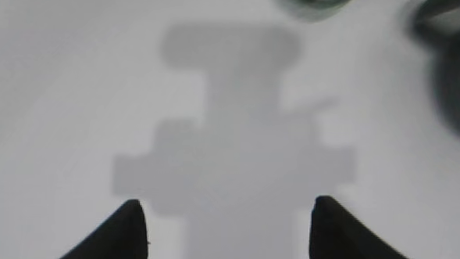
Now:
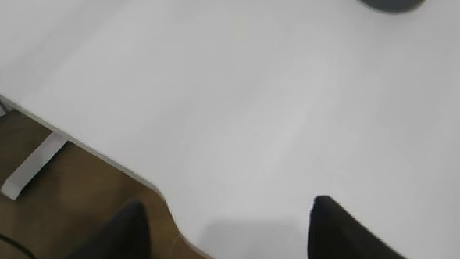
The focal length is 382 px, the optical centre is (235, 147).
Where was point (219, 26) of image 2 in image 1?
[187, 170]
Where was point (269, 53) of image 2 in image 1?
[264, 237]
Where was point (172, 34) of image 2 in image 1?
[105, 185]
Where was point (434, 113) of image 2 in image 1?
out of view
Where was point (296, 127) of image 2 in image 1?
out of view
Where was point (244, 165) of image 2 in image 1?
out of view
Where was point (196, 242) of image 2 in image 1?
out of view
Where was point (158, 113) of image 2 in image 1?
out of view
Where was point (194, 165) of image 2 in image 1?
out of view
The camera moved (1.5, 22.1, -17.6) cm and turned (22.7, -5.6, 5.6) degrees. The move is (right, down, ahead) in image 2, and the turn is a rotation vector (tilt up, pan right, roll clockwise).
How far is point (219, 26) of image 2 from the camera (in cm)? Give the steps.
In image 1: (187, 170)
Lens distortion: small
Corrected for the turn = (187, 170) rotated by (-22.7, 5.6, -5.6) degrees = (232, 337)
Parallax in y = 337 − 26 = 311 px
Pixels from centre = 337 − 147 = 190 px
Depth = (focal length × move down − pixels from centre × move ahead) / parallax = (382 × 22.1 − 190 × (-17.6)) / 311 = (8442.2 − (-3344)) / 311 = 11786.2 / 311 = 37.9 cm
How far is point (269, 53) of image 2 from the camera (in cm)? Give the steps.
In image 1: (264, 237)
Lens distortion: small
Corrected for the turn = (264, 237) rotated by (-22.7, 5.6, -5.6) degrees = (331, 421)
Parallax in y = 421 − 53 = 368 px
Pixels from centre = 421 − 147 = 274 px
Depth = (focal length × move down − pixels from centre × move ahead) / parallax = (382 × 22.1 − 274 × (-17.6)) / 368 = (8442.2 − (-4822.4)) / 368 = 13264.6 / 368 = 36.0 cm
